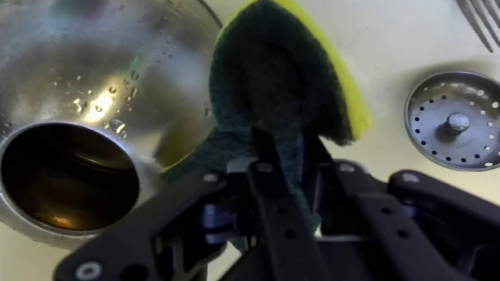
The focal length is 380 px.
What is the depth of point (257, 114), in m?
0.150
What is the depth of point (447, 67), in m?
0.297
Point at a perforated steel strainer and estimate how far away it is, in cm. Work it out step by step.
Location: (464, 112)
Endpoints: (465, 71), (465, 170)
Apparent size = 170 - 71 = 99 px
True size ~ 7.4 cm
Distance from the camera = focal length * true size / apparent size = 380 * 7.4 / 99 = 28.4 cm
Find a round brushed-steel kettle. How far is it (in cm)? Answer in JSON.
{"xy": [75, 81], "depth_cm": 18.7}
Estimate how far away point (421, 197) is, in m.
0.112
